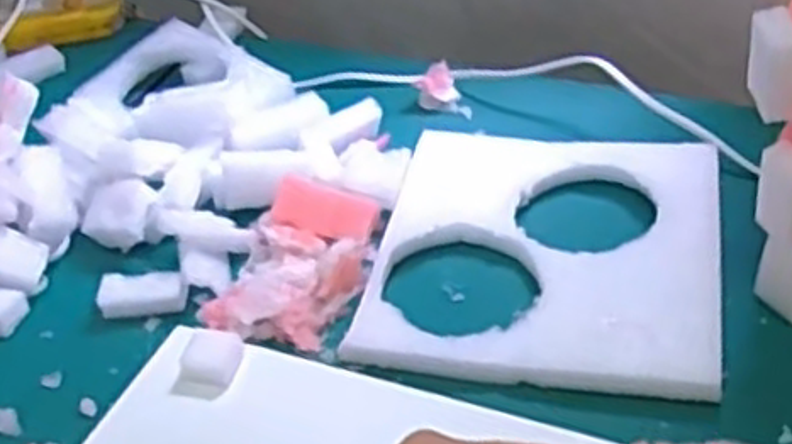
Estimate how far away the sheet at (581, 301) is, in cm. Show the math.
Edge pixels: (340, 342), (723, 377)
Actual span ≈ 20.2 cm
Apparent span = √((723 − 340)² + (377 − 342)²) = 385 px
Focal length ≈ 1090 px
Depth = focal length × actual span / apparent span = 1090 × 20.2 / 385 = 57.2 cm
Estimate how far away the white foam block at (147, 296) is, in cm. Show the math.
Edge pixels: (95, 298), (188, 293)
Actual span ≈ 4.9 cm
Apparent span = √((188 − 95)² + (298 − 293)²) = 93 px
Depth = focal length × actual span / apparent span = 1090 × 4.9 / 93 = 57.4 cm
